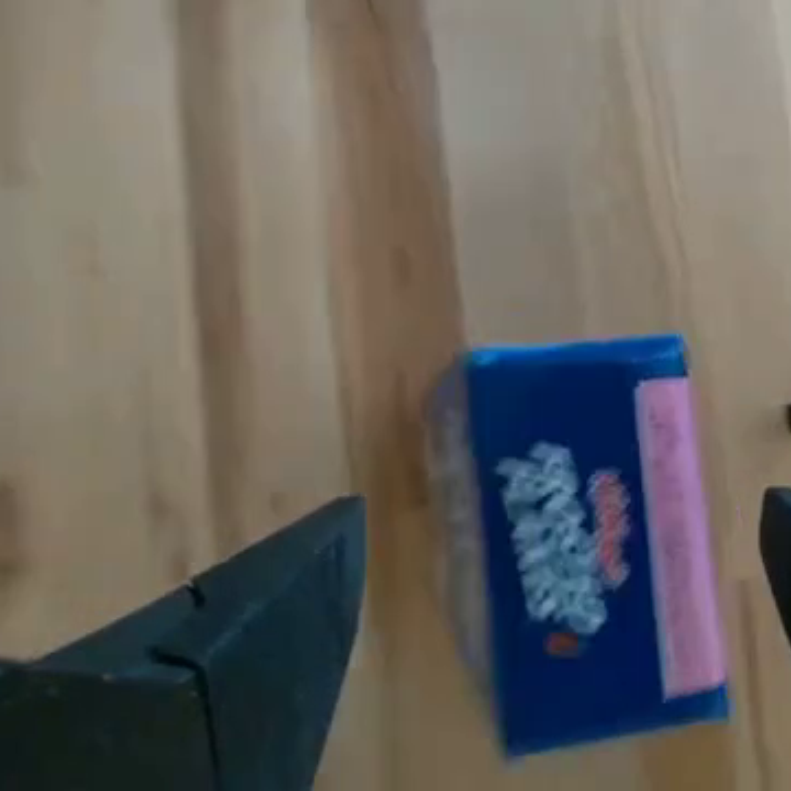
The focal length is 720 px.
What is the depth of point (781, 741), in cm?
25.1
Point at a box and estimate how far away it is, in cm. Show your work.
Position in the image: (561, 420)
Endpoints: (549, 349), (597, 737)
Size in pixels = sqrt((597 - 549)^2 + (737 - 349)^2) = 391 px
Real size ≈ 6.7 cm
Distance from the camera = focal length * real size / size in pixels = 720 * 6.7 / 391 = 12.3 cm
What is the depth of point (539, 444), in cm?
12.3
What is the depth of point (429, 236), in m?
0.249
